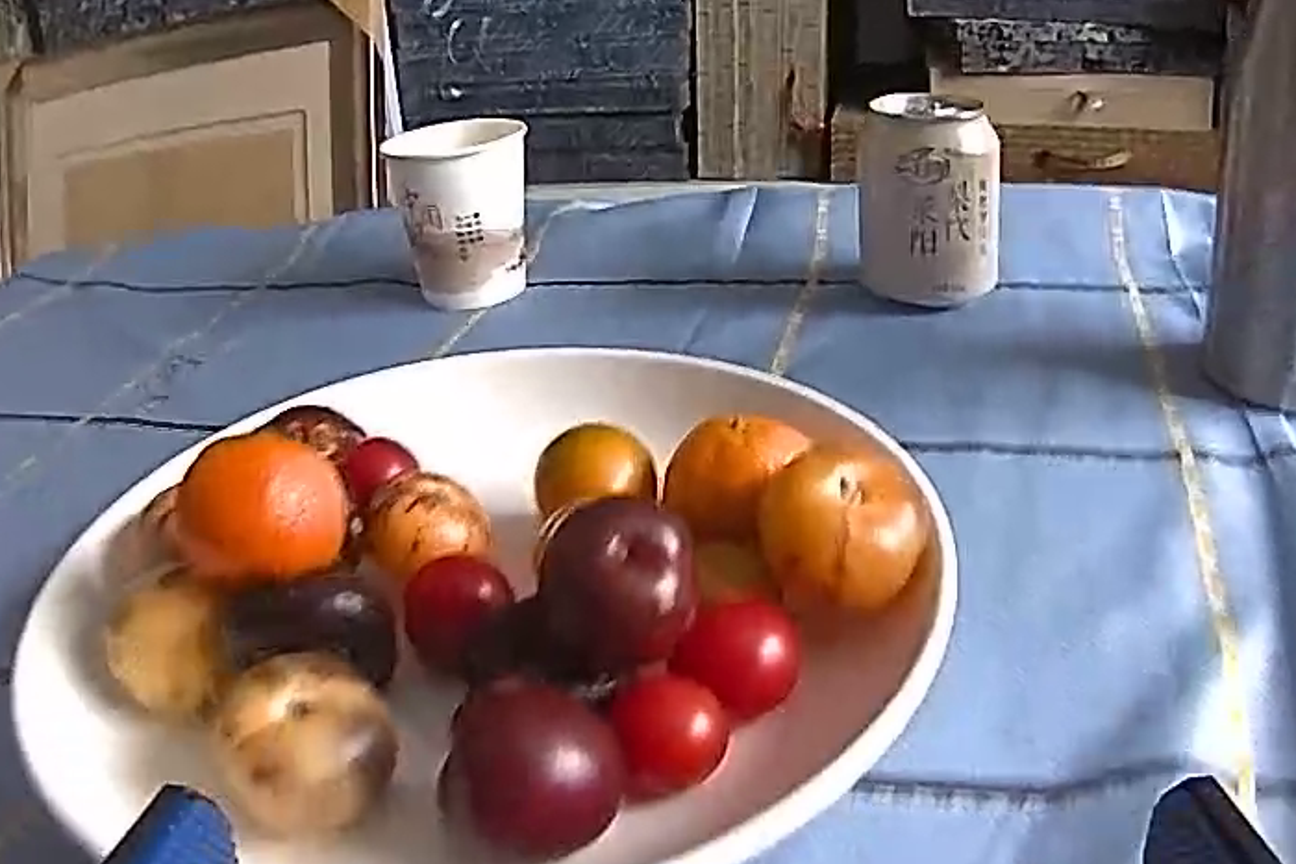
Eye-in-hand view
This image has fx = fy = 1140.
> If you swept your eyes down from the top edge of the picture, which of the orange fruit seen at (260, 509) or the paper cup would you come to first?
the paper cup
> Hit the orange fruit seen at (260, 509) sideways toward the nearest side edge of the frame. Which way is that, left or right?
left
